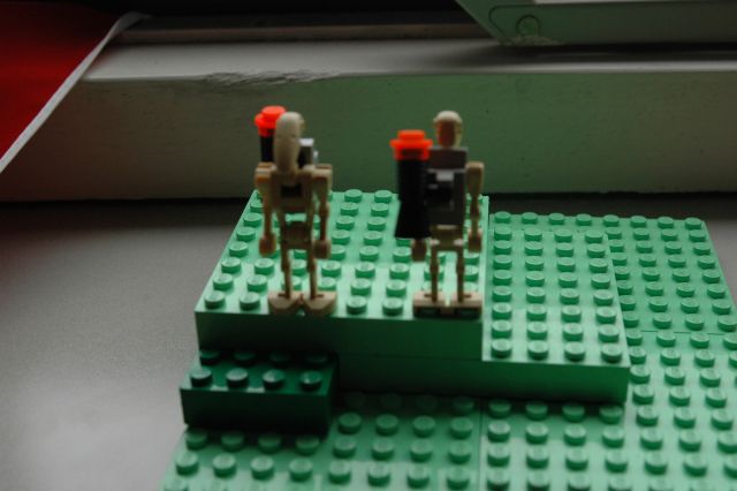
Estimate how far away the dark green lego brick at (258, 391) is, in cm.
25.7
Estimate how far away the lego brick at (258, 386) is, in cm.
25.7
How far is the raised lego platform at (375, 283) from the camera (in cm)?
28.7
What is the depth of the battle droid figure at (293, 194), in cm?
25.2
